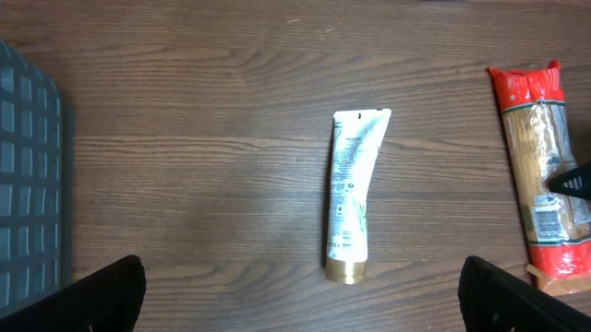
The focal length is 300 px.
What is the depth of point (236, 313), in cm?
36.6
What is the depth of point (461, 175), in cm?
41.0
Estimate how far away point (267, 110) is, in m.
0.40
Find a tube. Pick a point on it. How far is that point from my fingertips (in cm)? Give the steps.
Where the fingertips would meet: at (293, 272), depth ~ 9.5 cm
Tube: at (360, 124), depth ~ 37.3 cm
Forward = object depth - fingertip depth = 37.3 - 9.5 = 27.8 cm
Right of the fingertips ~ 8.0 cm
Down from the fingertips ~ -8.6 cm
Distance = sqrt(forward**2 + right**2 + down**2) = sqrt(27.8**2 + 8.0**2 + (-8.6)**2) = 30.2 cm
